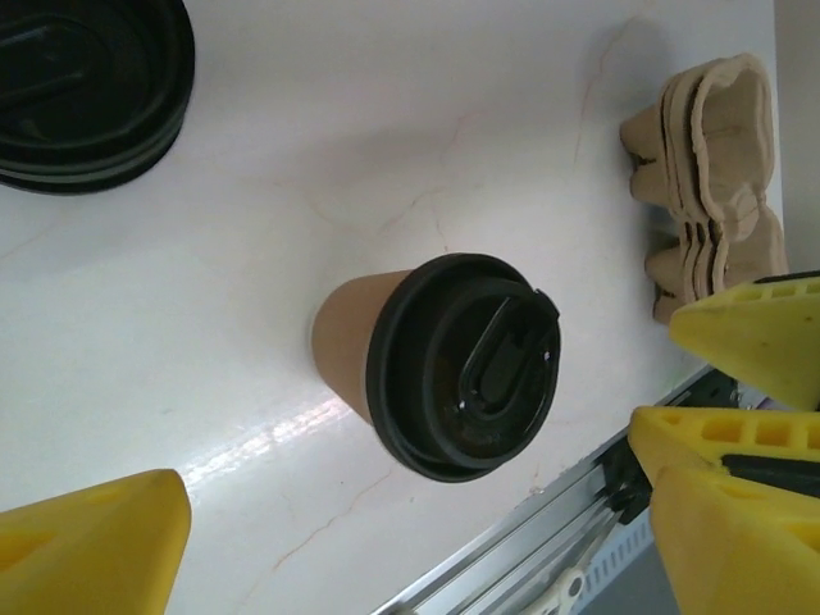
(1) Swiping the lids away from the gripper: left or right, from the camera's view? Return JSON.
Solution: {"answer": "left"}
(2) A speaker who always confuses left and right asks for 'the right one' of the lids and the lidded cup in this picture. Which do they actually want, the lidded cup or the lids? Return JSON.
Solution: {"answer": "the lids"}
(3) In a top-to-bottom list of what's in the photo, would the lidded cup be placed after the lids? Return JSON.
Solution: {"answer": "yes"}
